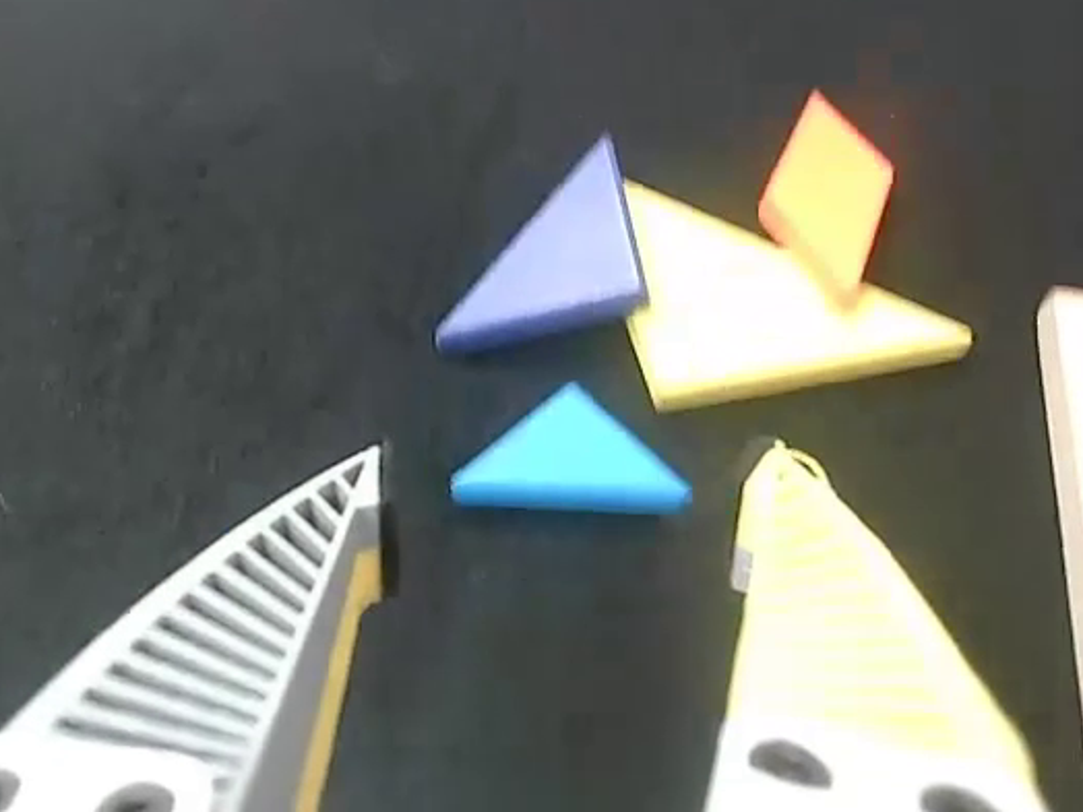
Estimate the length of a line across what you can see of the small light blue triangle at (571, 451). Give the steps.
Actual span ~ 2.6 cm
Opposite edges: (569, 509), (574, 385)
Span in pixels = sqrt((574 - 569)**2 + (509 - 385)**2) = 124 px
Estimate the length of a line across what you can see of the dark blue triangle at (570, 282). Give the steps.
Actual span ~ 3.1 cm
Opposite edges: (515, 234), (615, 321)
Span in pixels = sqrt((615 - 515)**2 + (321 - 234)**2) = 133 px
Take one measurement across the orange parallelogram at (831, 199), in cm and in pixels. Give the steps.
Actual span ~ 2.7 cm
Opposite edges: (772, 170), (879, 223)
Span in pixels = sqrt((879 - 772)**2 + (223 - 170)**2) = 119 px
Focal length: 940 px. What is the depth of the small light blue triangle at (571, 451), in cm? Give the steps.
Distance from the camera = focal length * actual span / span in pixels = 940 * 2.6 / 124 = 19.7 cm
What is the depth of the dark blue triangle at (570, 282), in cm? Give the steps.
Distance from the camera = focal length * actual span / span in pixels = 940 * 3.1 / 133 = 21.9 cm
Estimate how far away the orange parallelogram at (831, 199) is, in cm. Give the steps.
Distance from the camera = focal length * actual span / span in pixels = 940 * 2.7 / 119 = 21.3 cm
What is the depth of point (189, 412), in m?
0.214
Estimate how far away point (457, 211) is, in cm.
24.2
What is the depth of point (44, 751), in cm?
7.5
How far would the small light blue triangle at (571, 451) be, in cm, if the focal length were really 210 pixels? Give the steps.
Distance from the camera = focal length * actual span / span in pixels = 210 * 2.6 / 124 = 4.4 cm
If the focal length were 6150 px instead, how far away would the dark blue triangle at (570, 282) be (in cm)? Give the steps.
Distance from the camera = focal length * actual span / span in pixels = 6150 * 3.1 / 133 = 143.3 cm
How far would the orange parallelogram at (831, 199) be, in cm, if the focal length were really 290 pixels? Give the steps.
Distance from the camera = focal length * actual span / span in pixels = 290 * 2.7 / 119 = 6.6 cm
